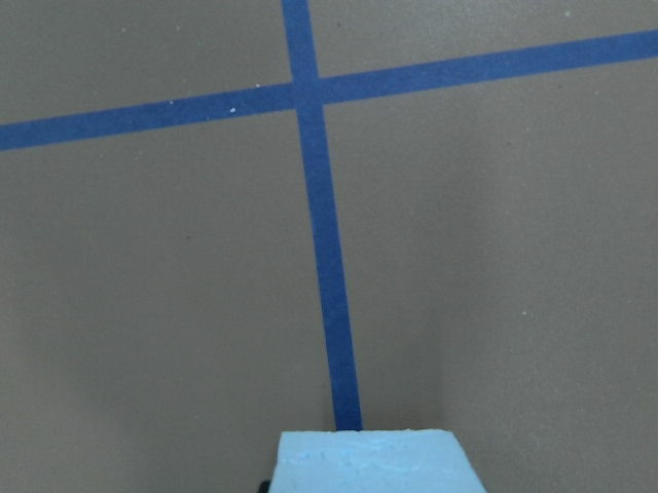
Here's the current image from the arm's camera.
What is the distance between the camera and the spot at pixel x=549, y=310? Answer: Its depth is about 17.5 cm.
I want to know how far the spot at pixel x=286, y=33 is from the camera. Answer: Somewhere near 17.9 cm.
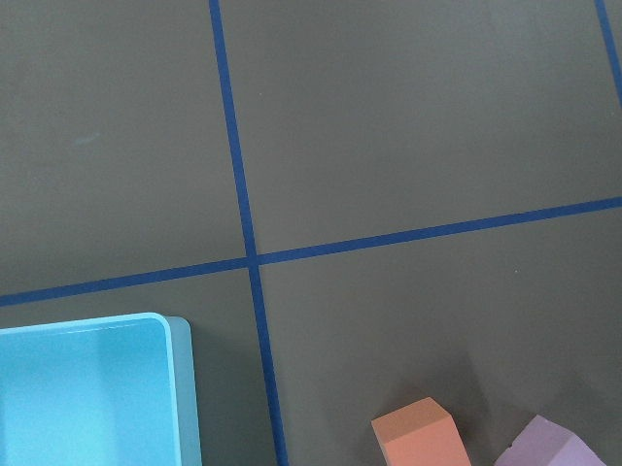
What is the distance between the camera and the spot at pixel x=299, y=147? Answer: Its depth is about 44.9 cm.
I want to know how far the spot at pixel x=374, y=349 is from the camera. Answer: Somewhere near 43.1 cm.
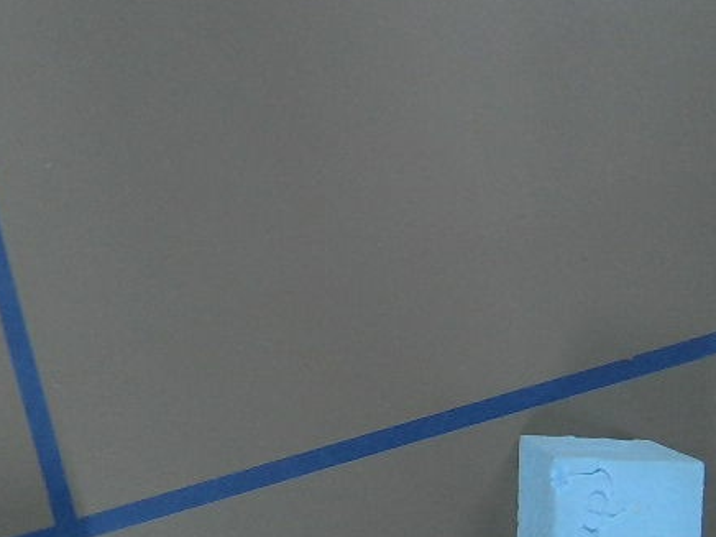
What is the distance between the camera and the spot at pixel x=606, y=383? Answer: Its depth is about 35.7 cm.
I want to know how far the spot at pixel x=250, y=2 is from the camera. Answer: Somewhere near 36.1 cm.
